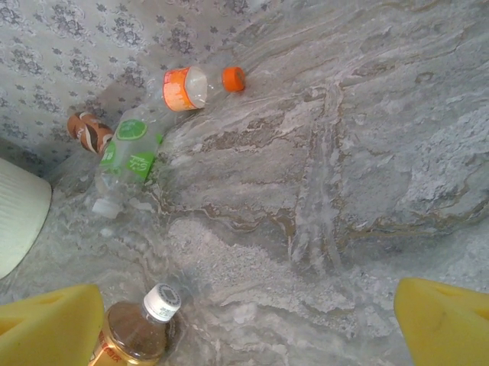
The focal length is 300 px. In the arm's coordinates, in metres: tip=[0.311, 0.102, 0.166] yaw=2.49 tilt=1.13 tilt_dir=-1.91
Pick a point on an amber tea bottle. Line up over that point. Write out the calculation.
Amber tea bottle: pixel (134, 335)
Spot straight below the gripper: (375, 339)
Offset right in the picture ≈ -0.185 m
Offset up in the picture ≈ 0.012 m
Picture right, in the arm's axes = (cos(yaw), sin(yaw)) = (cos(2.49), sin(2.49)) = (-0.795, 0.606)
Picture up, in the arm's axes = (-sin(yaw), cos(yaw)) = (-0.606, -0.795)
Move = offset right * picture right + offset up * picture up = -0.185 * (-0.795, 0.606) + 0.012 * (-0.606, -0.795) = (0.140, -0.122) m
Goal = tip + move = (0.311, 0.102) + (0.140, -0.122) = (0.451, -0.020) m
Distance to move = sqrt(0.140^2 + (-0.122)^2) = 0.186 m
Already lined up (within 0.02 m)? 0.186 >= 0.02, so no
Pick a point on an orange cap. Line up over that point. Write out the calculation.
Orange cap: pixel (233, 75)
Spot straight below the gripper: (375, 339)
Offset right in the picture ≈ -0.086 m
Offset up in the picture ≈ 0.301 m
Picture right, in the arm's axes = (cos(yaw), sin(yaw)) = (cos(2.49), sin(2.49)) = (-0.795, 0.606)
Picture up, in the arm's axes = (-sin(yaw), cos(yaw)) = (-0.606, -0.795)
Move = offset right * picture right + offset up * picture up = -0.086 * (-0.795, 0.606) + 0.301 * (-0.606, -0.795) = (-0.114, -0.291) m
Goal = tip + move = (0.311, 0.102) + (-0.114, -0.291) = (0.197, -0.189) m
Distance to move = sqrt((-0.114)^2 + (-0.291)^2) = 0.313 m
Already lined up (within 0.02 m)? 0.313 >= 0.02, so no
